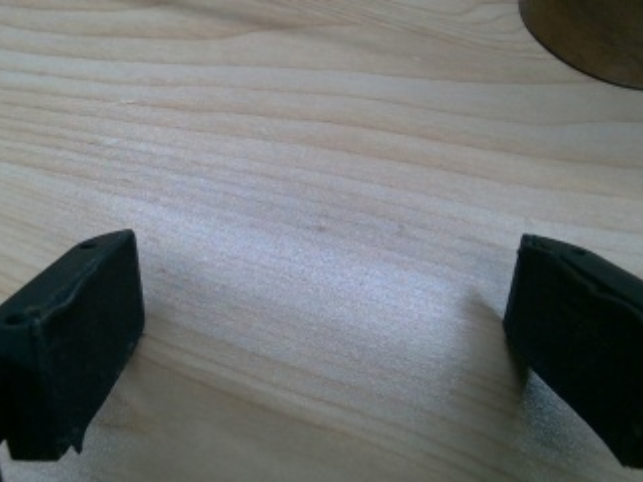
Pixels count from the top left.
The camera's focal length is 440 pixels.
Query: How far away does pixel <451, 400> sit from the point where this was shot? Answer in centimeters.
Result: Depth: 10 centimeters.
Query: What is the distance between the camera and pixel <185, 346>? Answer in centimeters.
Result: The camera is 10 centimeters from pixel <185, 346>.
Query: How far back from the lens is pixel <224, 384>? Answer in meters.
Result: Pixel <224, 384> sits about 0.09 meters away.
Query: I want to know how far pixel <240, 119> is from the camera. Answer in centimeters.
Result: Looks like 13 centimeters.
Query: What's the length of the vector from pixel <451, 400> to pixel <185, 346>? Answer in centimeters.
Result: That's roughly 6 centimeters.
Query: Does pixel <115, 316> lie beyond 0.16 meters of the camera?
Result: no
